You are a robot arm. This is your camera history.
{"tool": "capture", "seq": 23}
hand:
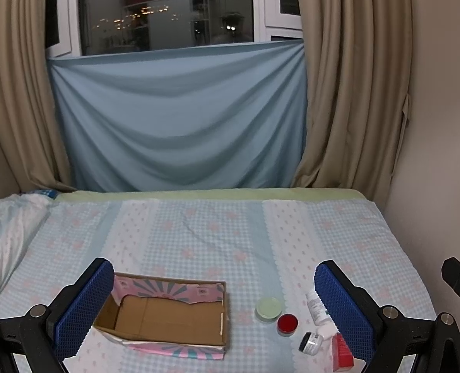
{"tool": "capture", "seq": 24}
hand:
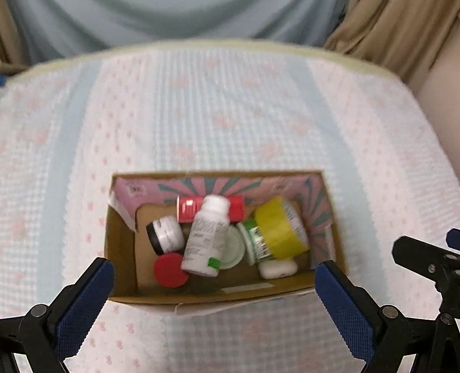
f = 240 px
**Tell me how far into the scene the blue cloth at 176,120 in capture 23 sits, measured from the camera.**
Somewhere near 102.7 centimetres.

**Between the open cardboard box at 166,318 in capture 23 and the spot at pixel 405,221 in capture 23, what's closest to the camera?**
The open cardboard box at 166,318 in capture 23 is closer to the camera.

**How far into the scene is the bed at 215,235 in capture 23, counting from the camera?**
Depth: 82.0 centimetres.

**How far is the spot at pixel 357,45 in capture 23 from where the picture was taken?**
That's 69.3 centimetres.

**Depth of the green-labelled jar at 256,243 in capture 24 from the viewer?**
About 31.5 centimetres from the camera.

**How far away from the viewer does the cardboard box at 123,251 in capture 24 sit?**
I'd say 29.2 centimetres.

